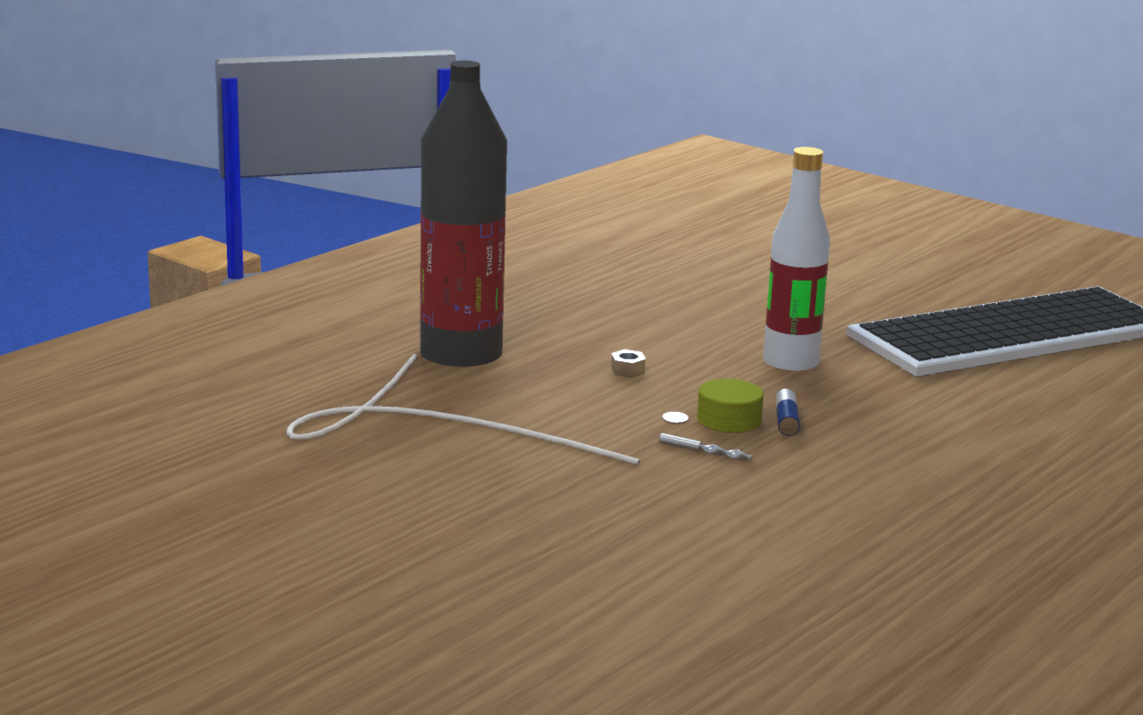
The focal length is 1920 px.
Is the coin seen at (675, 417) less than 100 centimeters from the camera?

no

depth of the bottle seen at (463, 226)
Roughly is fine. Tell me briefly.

It's about 195 centimeters away.

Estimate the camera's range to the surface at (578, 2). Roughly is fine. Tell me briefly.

Maybe 493 centimeters.

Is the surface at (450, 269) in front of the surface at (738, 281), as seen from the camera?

yes

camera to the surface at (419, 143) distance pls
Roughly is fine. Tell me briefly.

The surface at (419, 143) sits about 343 centimeters away.

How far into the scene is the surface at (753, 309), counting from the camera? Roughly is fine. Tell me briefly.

Roughly 220 centimeters.

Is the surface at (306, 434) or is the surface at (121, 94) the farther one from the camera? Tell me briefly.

Farther: the surface at (121, 94)

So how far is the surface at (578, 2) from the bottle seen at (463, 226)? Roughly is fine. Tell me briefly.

Approximately 309 centimeters.

